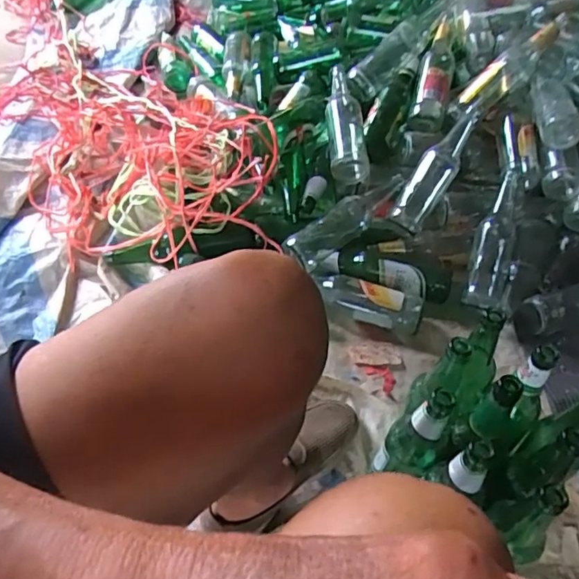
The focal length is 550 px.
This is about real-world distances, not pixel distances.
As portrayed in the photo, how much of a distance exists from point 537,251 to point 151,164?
80.0cm

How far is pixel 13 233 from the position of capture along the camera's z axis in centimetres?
109.0

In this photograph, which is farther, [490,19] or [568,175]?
[490,19]

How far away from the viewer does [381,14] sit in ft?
4.448

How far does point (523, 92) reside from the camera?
117.3 centimetres

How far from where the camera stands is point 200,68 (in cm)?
156.4

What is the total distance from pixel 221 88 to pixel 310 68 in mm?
244

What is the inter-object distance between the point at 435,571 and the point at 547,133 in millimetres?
1077

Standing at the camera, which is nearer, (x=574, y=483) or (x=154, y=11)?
(x=574, y=483)

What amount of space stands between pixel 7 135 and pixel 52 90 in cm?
20.2

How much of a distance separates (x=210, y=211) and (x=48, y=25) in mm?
1311

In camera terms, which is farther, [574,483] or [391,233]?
[391,233]

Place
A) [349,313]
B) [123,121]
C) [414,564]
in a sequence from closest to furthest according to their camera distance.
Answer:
1. [414,564]
2. [349,313]
3. [123,121]

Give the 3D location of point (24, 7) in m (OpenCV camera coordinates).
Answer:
(-1.021, -1.085, 2.126)

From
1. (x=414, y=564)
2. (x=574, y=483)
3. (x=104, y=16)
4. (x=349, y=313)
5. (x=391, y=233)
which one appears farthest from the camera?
(x=104, y=16)

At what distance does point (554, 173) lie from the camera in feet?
3.479

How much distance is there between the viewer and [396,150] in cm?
120.8

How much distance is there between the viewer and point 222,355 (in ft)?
0.987

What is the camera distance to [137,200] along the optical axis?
1082 mm

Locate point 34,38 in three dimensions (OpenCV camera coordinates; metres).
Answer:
(-0.860, -0.849, 1.862)

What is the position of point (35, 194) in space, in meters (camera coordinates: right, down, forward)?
(-0.532, -0.199, 1.154)

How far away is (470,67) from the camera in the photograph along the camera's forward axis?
1.290 m

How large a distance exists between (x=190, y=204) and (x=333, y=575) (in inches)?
37.03
